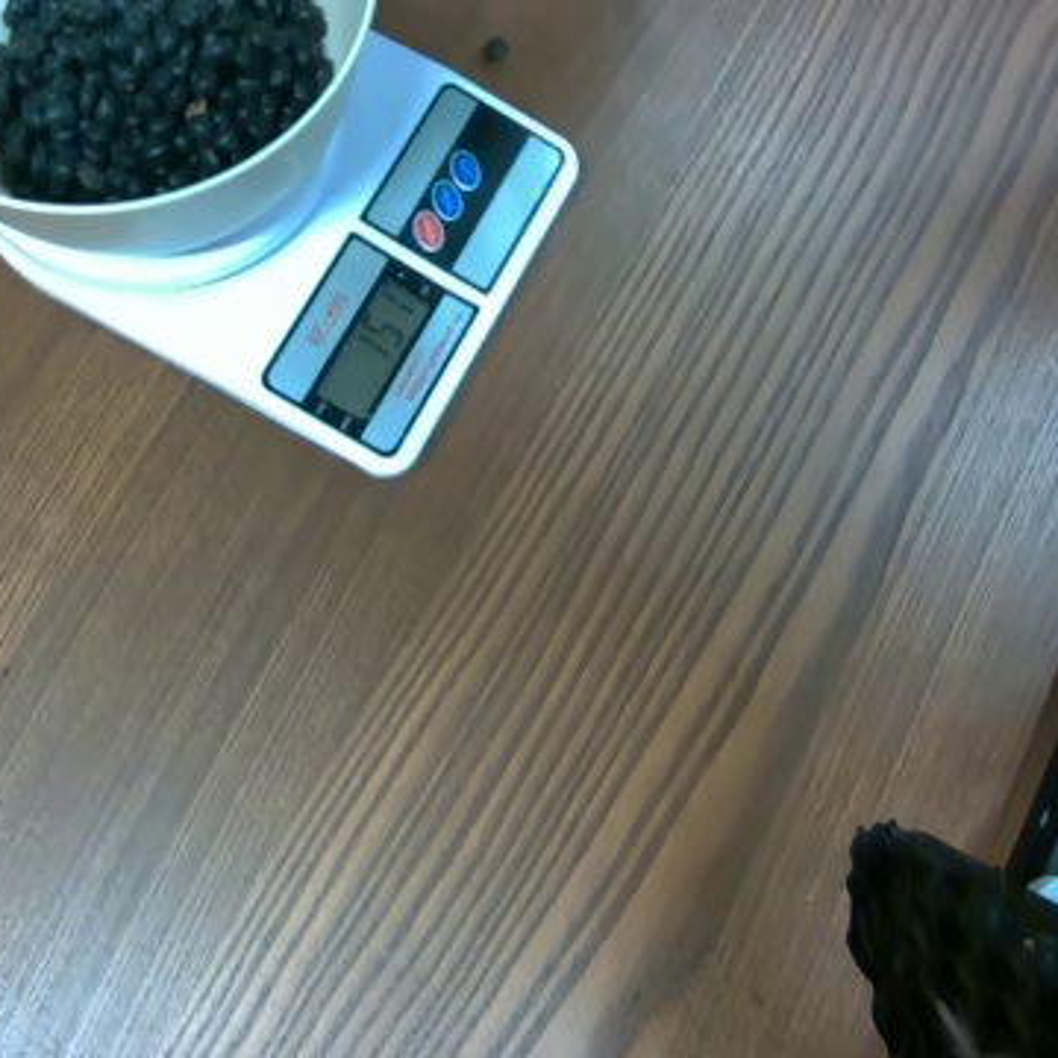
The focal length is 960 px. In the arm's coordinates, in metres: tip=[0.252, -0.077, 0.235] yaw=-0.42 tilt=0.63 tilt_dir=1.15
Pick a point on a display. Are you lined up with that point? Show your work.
Display: at (380, 339)
Where the gripper would land if it went straight down: (425, 745)
Gap right in the image: about -0.019 m
Gap up in the image: about 0.146 m
Image right, in the arm's axes = (cos(yaw), sin(yaw)) = (cos(-0.42), sin(-0.42)) = (0.913, -0.408)
Image up, in the arm's axes = (-sin(yaw), cos(yaw)) = (0.408, 0.913)
Move = gap right * image right + gap up * image up = -0.019 * (0.913, -0.408) + 0.146 * (0.408, 0.913) = (0.042, 0.141) m
New position = tip + move = (0.252, -0.077) + (0.042, 0.141) = (0.294, 0.064) m
Length of the move = sqrt(0.042^2 + 0.141^2) = 0.147 m
Lined up (within 0.02 m)? 0.147 >= 0.02, so no
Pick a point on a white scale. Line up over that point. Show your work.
White scale: at (327, 318)
Where the gripper would land if it went straight down: (425, 745)
Gap right in the image: about -0.038 m
Gap up in the image: about 0.152 m
Image right, in the arm's axes = (cos(yaw), sin(yaw)) = (cos(-0.42), sin(-0.42)) = (0.913, -0.408)
Image up, in the arm's axes = (-sin(yaw), cos(yaw)) = (0.408, 0.913)
Move = gap right * image right + gap up * image up = -0.038 * (0.913, -0.408) + 0.152 * (0.408, 0.913) = (0.027, 0.154) m
New position = tip + move = (0.252, -0.077) + (0.027, 0.154) = (0.279, 0.077) m
Length of the move = sqrt(0.027^2 + 0.154^2) = 0.156 m
Lined up to begin with (within 0.02 m)? 0.156 >= 0.02, so no
